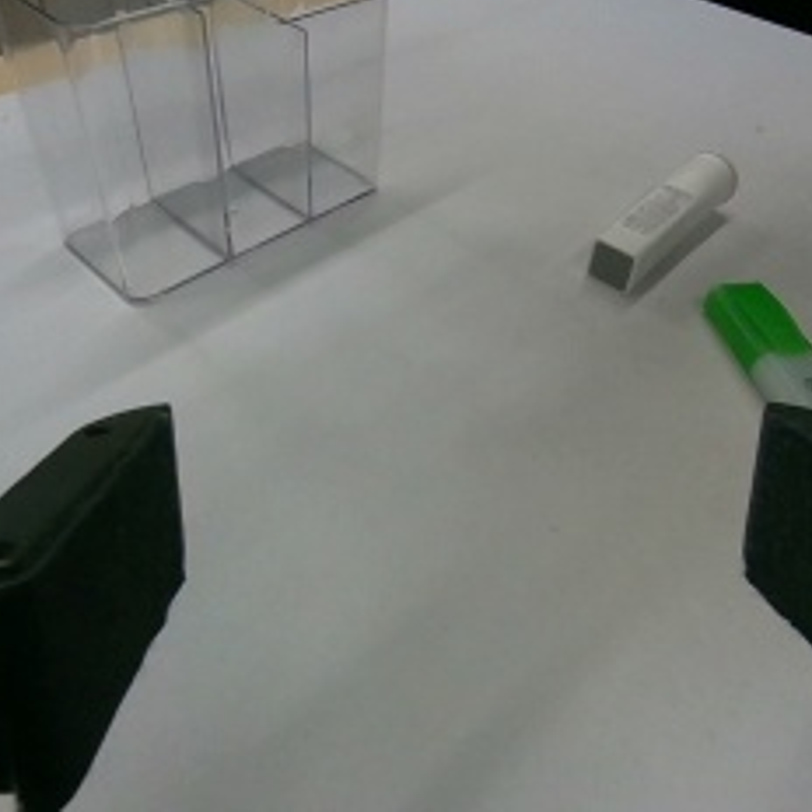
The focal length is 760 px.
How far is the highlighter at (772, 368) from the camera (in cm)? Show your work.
True size ≈ 2.7 cm
Opposite edges: (752, 384), (810, 340)
Size in the image = √((810 - 752)² + (384 - 340)²) = 73 px
Distance from the camera = focal length × true size / size in the image = 760 × 2.7 / 73 = 28.1 cm
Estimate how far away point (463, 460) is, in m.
0.24
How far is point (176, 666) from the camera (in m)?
0.19
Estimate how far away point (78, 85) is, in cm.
22.3
